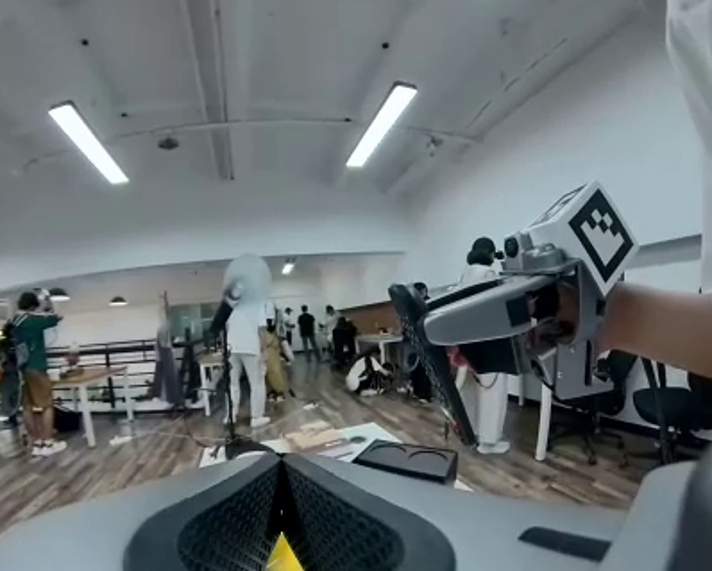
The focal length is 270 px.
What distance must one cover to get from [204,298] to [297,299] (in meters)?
1.97

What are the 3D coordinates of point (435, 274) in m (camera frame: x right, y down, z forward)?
(1.187, -0.168, 4.153)

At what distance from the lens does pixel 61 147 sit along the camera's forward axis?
1.93 m

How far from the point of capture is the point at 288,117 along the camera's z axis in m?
2.88

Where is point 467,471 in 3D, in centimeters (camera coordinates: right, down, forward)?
(90.1, 132.0, 175.1)

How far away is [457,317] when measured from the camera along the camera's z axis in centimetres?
19.6

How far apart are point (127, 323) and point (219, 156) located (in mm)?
4079

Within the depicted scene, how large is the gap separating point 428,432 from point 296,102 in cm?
370.2

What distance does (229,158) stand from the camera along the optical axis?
10.279ft

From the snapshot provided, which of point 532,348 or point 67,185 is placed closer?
point 532,348

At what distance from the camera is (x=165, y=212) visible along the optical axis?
3.17 m

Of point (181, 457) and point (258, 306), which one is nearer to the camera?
point (258, 306)

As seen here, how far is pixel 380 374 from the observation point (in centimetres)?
404.7

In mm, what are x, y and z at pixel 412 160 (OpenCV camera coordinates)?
(824, -1728, 3756)

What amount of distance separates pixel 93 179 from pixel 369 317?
574.4 cm

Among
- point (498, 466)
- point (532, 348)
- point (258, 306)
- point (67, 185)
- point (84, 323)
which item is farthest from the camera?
point (84, 323)

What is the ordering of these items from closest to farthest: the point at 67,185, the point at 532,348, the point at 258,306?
1. the point at 532,348
2. the point at 258,306
3. the point at 67,185

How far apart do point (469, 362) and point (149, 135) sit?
2913 mm

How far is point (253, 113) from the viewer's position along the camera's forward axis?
2.67 metres

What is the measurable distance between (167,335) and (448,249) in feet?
12.95

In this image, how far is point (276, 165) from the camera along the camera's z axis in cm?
377.0

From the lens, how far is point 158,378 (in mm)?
2627

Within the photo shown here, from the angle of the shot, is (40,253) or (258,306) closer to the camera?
(258,306)
